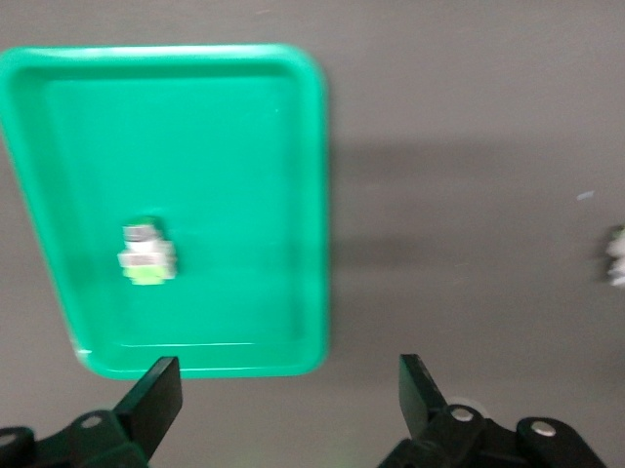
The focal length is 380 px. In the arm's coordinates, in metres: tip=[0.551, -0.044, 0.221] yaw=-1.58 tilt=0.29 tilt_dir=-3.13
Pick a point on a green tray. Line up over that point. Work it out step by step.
Green tray: at (304, 195)
Where the gripper would land: (302, 225)
Error right in the image ≈ 0.002 m
Error up in the image ≈ 0.029 m
Image right, in the arm's axes = (cos(yaw), sin(yaw)) = (cos(-1.58), sin(-1.58)) = (-0.009, -1.000)
Image up, in the arm's axes = (-sin(yaw), cos(yaw)) = (1.000, -0.009)
Move = error right × image right + error up × image up = 0.002 × (-0.009, -1.000) + 0.029 × (1.000, -0.009) = (0.029, -0.002) m
Target = tip + move = (0.551, -0.044) + (0.029, -0.002) = (0.580, -0.046) m
Length of the move = √(0.029² + (-0.002)²) = 0.029 m
Lined up before the move (within 0.02 m)? 0.029 ≥ 0.02, so no
